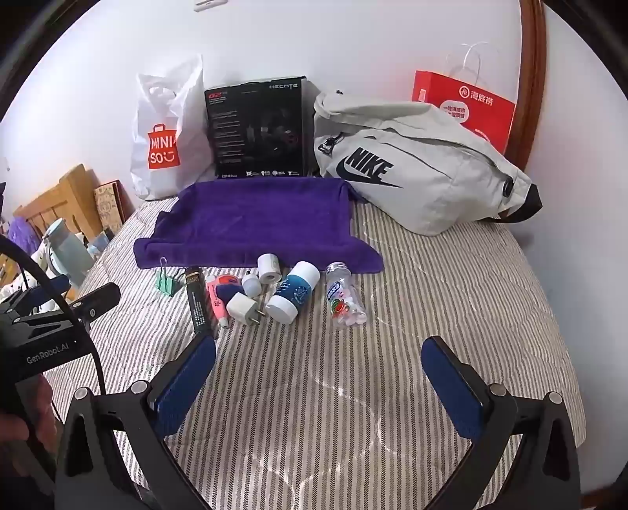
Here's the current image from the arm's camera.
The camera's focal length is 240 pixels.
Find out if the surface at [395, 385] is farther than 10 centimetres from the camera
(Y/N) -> Y
